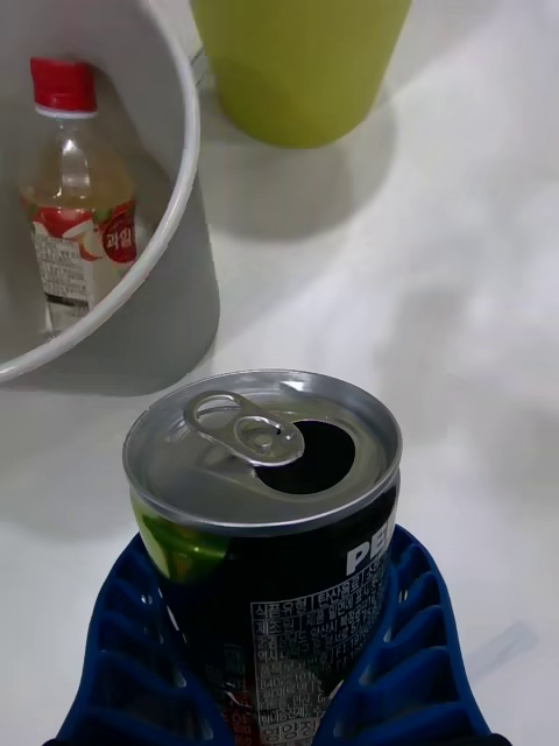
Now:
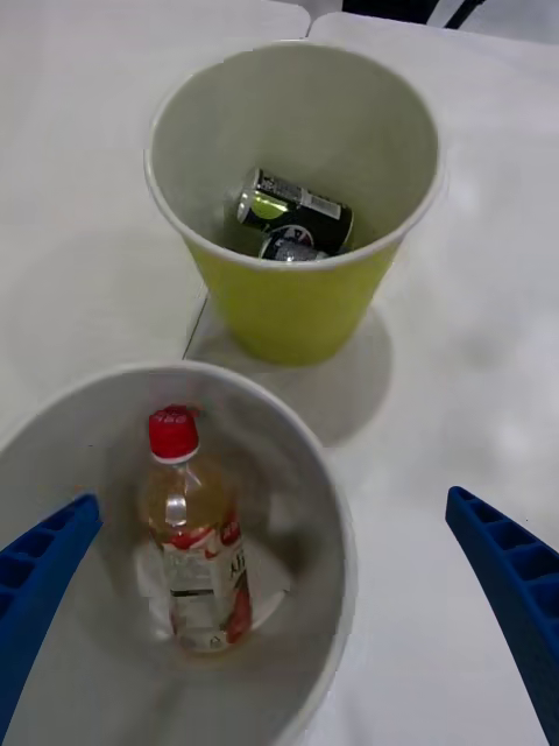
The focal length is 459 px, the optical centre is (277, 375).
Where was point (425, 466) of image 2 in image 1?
[385, 284]
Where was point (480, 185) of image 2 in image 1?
out of view
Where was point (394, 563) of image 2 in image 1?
[313, 368]
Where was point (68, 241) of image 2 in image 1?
out of view
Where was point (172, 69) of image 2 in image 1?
out of view
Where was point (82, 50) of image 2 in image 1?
out of view
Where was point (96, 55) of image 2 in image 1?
out of view
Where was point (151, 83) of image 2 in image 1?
out of view
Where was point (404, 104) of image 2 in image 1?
out of view
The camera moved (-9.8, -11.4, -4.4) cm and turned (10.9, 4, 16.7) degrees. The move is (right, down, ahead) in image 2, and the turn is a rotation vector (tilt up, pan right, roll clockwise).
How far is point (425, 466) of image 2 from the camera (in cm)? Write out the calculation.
In image 1: (385, 284)
Lens distortion: small
Corrected for the turn = (385, 284) rotated by (-10.9, -4, -16.7) degrees = (333, 350)
Parallax in y = 350 - 466 = -116 px
Pixels from centre = 350 - 375 = -25 px
Depth = (focal length * move down - pixels from centre * move ahead) / parallax = (459 * (-11.4) - (-25) * (-4.4)) / (-116) = (-5232.6 - 110) / (-116) = -5342.6 / (-116) = 46.1 cm
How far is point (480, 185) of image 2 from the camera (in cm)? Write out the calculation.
In image 1: out of view, so can't triangulate
Depth ≈ 57.7 cm
